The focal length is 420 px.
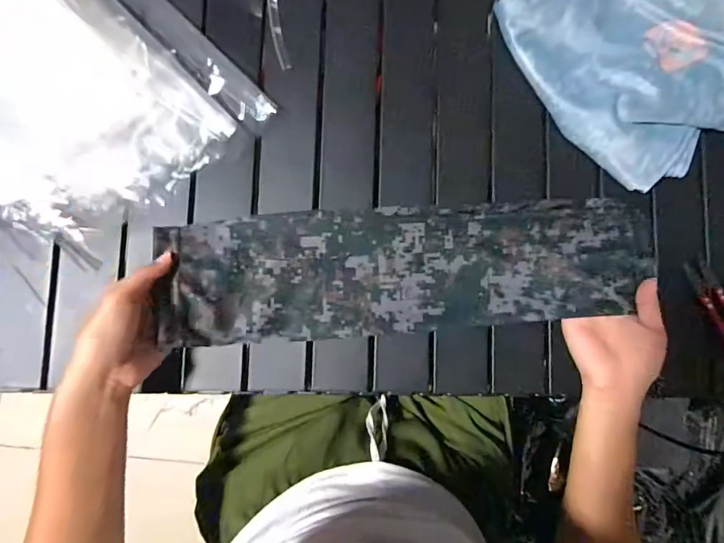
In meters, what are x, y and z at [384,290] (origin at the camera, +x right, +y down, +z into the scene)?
(0.023, 0.019, 0.402)

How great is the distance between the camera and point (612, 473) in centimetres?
34.3

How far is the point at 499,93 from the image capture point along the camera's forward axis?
0.43 meters

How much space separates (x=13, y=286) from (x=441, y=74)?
17.92 inches

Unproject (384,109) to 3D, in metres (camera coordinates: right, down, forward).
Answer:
(0.025, -0.166, 0.425)

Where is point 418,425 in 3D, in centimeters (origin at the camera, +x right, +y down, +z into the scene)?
(6.5, 17.1, 45.7)

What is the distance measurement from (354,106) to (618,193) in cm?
28.4

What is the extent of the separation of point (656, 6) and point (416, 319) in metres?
0.42

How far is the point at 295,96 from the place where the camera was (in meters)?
0.42

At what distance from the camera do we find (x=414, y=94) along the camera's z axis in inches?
16.90

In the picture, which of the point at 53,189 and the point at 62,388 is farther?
the point at 53,189

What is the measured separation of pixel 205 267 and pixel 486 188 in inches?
11.10

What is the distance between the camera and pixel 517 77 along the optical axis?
43.2 cm

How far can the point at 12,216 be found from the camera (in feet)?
1.31

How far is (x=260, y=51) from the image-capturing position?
43.1cm

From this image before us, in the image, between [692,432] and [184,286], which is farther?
[692,432]

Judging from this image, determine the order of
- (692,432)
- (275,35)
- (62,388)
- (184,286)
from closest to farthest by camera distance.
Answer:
(62,388) < (184,286) < (275,35) < (692,432)

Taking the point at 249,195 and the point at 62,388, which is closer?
the point at 62,388

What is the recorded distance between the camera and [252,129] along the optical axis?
1.369 ft

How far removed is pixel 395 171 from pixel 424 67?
0.389ft

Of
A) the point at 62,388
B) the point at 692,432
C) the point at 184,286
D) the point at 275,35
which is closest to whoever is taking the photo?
the point at 62,388

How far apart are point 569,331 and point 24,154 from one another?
52.9cm

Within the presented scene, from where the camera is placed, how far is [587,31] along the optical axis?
405mm
